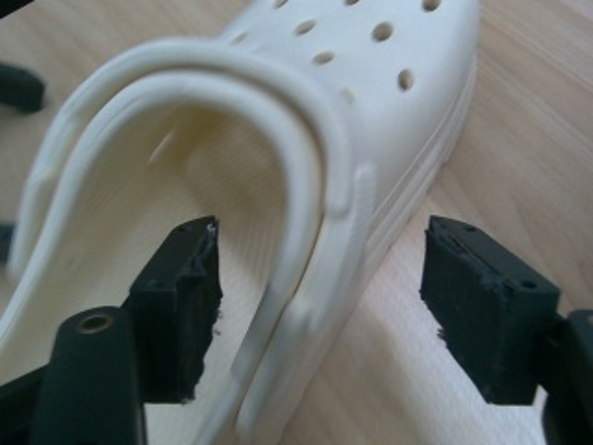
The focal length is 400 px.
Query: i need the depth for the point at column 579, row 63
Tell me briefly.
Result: Somewhere near 190 mm.
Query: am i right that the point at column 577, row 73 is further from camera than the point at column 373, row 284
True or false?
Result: True
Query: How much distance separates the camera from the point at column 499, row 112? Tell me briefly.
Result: Somewhere near 185 mm.
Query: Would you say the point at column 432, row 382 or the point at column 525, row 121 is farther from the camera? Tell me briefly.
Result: The point at column 525, row 121, I'd say.
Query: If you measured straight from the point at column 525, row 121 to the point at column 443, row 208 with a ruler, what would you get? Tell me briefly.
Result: I get 57 mm.
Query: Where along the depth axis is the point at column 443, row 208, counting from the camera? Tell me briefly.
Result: Its depth is about 171 mm.
